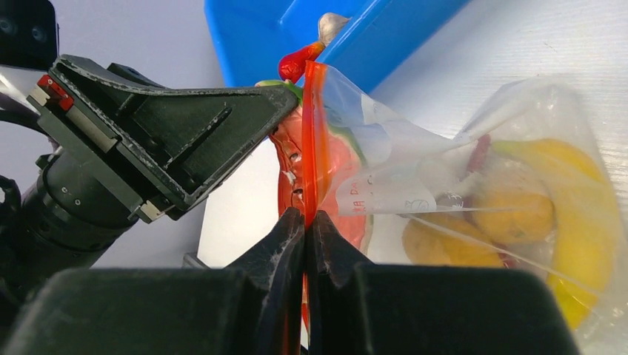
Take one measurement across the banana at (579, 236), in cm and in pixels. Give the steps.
True span ≈ 12.7 cm
Opposite edges: (540, 139), (602, 291)
Span in pixels = √((602 - 540)² + (291 - 139)²) = 164 px
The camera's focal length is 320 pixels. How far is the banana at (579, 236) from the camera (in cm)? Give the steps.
Depth = focal length · true span / span in pixels = 320 · 12.7 / 164 = 24.8 cm
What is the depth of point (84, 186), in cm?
17.5
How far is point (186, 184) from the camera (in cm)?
17.2
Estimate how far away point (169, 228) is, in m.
0.70
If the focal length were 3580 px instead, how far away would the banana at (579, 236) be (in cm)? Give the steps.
Depth = focal length · true span / span in pixels = 3580 · 12.7 / 164 = 277.2 cm
